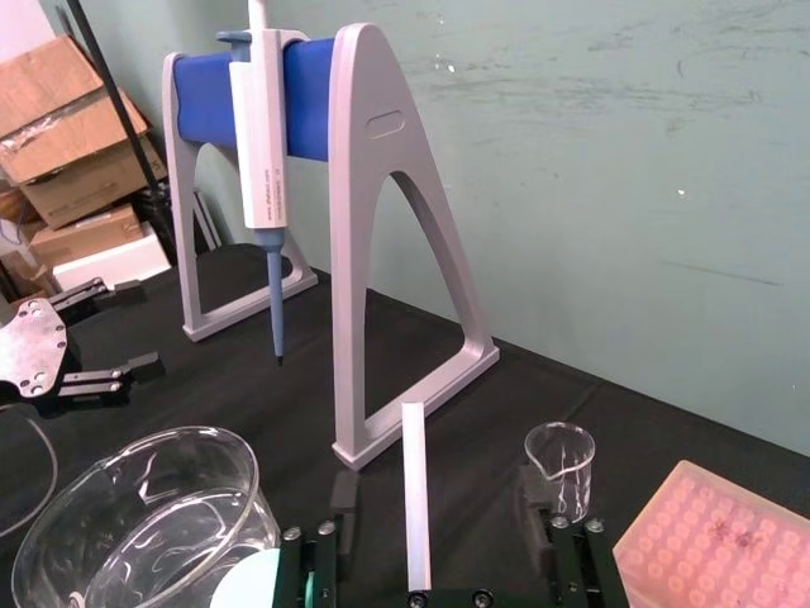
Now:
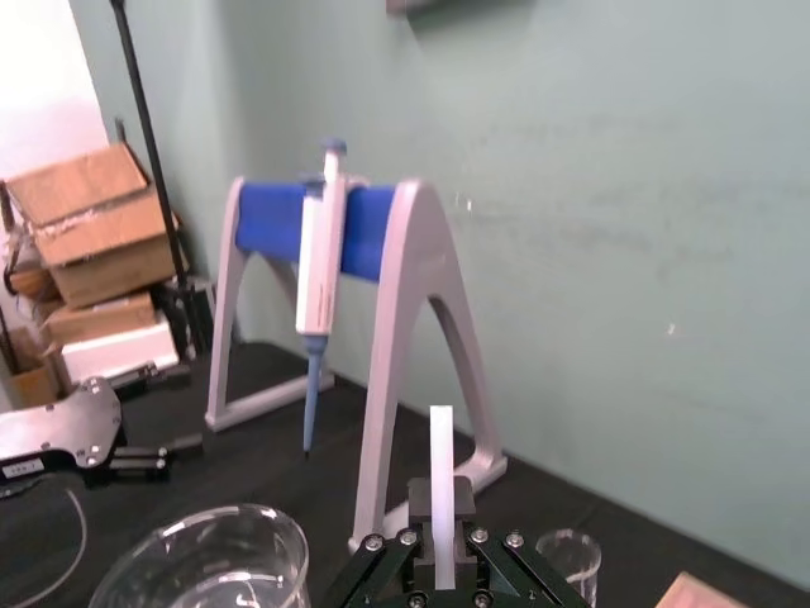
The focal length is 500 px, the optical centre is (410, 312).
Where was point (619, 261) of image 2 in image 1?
[622, 120]
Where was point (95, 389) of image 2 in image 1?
[36, 313]
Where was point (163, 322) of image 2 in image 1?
[151, 233]
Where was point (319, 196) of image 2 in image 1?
[246, 59]
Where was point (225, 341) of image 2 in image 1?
[189, 247]
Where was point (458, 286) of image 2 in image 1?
[426, 158]
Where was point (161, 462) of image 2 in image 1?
[116, 385]
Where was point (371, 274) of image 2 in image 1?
[321, 150]
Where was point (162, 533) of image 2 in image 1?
[105, 464]
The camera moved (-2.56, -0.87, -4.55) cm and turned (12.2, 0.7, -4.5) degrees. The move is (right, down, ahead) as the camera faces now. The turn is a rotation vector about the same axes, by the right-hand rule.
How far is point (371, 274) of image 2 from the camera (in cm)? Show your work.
Match in image 1: (321, 150)
Lens distortion: small
Without the rotation = (321, 150) rotated by (-12.2, -0.7, 4.5) degrees = (327, 255)
Disparity in x = 327 - 371 = -44 px
Pixels from centre = 327 - 410 = -83 px
Depth = (focal length * move right - pixels from centre * move ahead) / disparity = (500 * (-2.56) - (-83) * (-4.55)) / (-44) = (-1280 - 377.65) / (-44) = -1657.65 / (-44) = 37.7 cm
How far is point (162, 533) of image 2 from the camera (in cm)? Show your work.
Match in image 1: (105, 464)
Lens distortion: small
Without the rotation = (105, 464) rotated by (-12.2, -0.7, 4.5) degrees = (52, 564)
Disparity in x = 52 - 162 = -110 px
Pixels from centre = 52 - 410 = -358 px
Depth = (focal length * move right - pixels from centre * move ahead) / disparity = (500 * (-2.56) - (-358) * (-4.55)) / (-110) = (-1280 - 1628.9) / (-110) = -2908.9 / (-110) = 26.4 cm
